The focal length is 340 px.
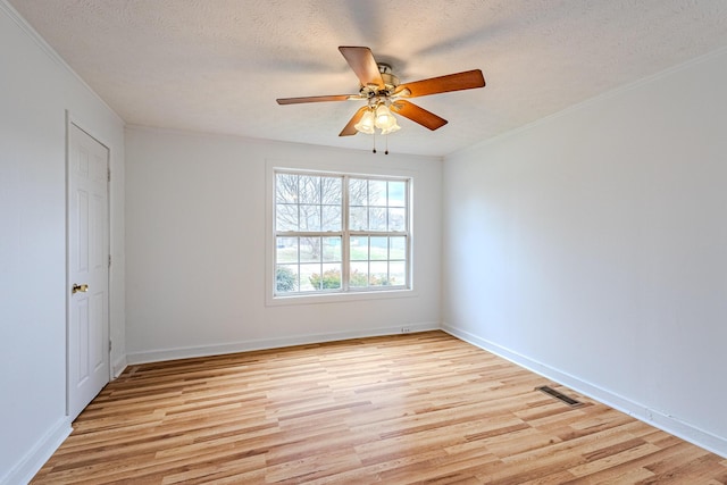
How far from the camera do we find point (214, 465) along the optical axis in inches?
76.1

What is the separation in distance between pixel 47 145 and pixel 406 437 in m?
2.83

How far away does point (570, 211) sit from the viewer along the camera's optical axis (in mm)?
2957

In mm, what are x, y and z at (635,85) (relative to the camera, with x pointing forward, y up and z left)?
(2459, 1134, -1968)

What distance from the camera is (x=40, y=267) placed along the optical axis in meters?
1.95

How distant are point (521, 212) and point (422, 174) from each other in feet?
5.07

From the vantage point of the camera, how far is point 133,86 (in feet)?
8.31

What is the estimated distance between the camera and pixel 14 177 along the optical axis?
1726 mm

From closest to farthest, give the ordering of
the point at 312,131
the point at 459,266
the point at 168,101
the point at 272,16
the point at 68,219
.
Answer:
the point at 272,16
the point at 68,219
the point at 168,101
the point at 312,131
the point at 459,266

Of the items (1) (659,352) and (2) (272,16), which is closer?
(2) (272,16)

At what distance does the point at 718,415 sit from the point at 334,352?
9.88ft

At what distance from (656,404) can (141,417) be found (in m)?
3.63

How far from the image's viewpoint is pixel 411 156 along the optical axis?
4539mm

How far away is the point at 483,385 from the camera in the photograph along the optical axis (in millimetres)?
2977

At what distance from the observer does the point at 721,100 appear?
2.04 metres

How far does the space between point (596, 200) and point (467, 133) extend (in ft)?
4.71

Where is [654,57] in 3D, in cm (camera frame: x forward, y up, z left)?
(212, 115, -181)

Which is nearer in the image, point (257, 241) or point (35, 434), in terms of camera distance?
point (35, 434)

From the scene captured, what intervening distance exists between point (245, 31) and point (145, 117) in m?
1.90

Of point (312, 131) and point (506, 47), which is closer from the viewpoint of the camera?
point (506, 47)

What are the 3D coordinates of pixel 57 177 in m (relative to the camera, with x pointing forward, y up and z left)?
(2.12, 0.40, 1.91)

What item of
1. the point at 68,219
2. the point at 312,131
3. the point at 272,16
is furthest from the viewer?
the point at 312,131

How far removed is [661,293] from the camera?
2.34 meters
